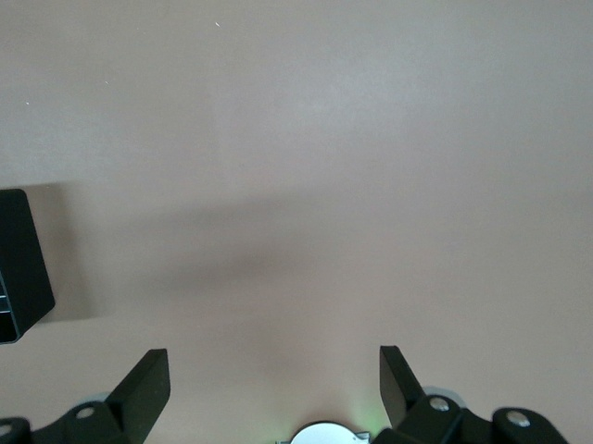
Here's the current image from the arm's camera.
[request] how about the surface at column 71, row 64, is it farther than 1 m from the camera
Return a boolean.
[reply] False
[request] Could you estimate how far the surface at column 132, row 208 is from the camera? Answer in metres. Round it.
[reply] 0.61 m
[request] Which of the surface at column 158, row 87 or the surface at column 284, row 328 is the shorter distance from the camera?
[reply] The surface at column 158, row 87
